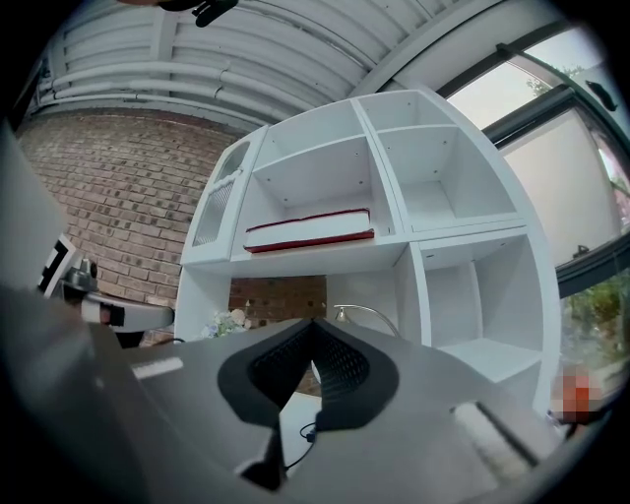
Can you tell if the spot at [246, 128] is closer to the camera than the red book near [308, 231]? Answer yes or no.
No.
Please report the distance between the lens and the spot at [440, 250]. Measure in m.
The camera is 0.218 m from the spot at [440, 250].
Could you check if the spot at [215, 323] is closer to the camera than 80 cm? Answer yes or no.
Yes.
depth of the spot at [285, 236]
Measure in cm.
About 28.9 cm.
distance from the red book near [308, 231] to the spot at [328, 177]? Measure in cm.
Just about 32.1 cm.
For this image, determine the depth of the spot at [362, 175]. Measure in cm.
48.6 cm from the camera.
